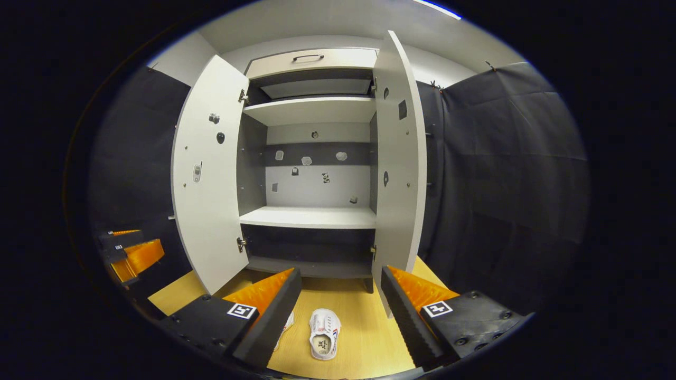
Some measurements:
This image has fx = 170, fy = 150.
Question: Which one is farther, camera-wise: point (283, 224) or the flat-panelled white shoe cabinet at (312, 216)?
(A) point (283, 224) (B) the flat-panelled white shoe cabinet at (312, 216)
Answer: (B)

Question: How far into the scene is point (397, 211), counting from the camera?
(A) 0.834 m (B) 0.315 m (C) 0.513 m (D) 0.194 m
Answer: (B)

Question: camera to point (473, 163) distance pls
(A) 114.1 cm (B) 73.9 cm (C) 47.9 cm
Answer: (B)

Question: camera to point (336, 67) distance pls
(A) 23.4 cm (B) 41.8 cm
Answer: (B)

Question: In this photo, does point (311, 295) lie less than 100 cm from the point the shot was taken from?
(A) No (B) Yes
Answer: (B)

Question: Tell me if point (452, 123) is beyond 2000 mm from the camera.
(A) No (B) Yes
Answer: (A)

